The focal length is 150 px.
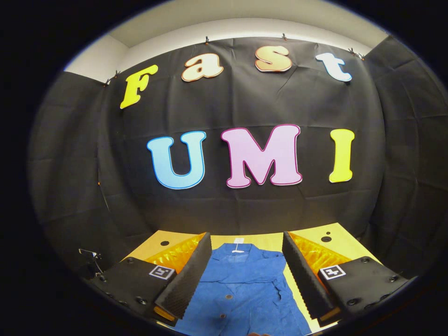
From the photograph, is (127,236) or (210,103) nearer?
(210,103)

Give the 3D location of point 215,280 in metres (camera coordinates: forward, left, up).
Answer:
(0.377, 0.050, -0.439)

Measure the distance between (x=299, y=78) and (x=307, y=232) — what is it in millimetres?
923

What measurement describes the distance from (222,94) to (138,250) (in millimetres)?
1004

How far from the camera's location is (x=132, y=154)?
75.0cm

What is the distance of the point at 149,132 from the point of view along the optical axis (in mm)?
720

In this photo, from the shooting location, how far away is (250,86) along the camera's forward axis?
60.2 cm

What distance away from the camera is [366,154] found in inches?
20.98

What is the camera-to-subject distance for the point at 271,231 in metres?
0.721

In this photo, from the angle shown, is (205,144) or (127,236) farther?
(127,236)

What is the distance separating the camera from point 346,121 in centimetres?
53.7

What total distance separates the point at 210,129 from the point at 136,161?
1.576 feet

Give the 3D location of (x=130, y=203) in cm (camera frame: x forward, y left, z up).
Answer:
(78.0, 59.2, -23.9)

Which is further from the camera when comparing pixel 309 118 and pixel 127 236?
pixel 127 236

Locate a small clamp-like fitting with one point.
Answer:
(91, 261)

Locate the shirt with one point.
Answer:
[242,289]

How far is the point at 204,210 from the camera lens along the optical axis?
76.0cm

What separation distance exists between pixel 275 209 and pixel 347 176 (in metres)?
0.445

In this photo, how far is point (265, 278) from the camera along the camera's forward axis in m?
0.365
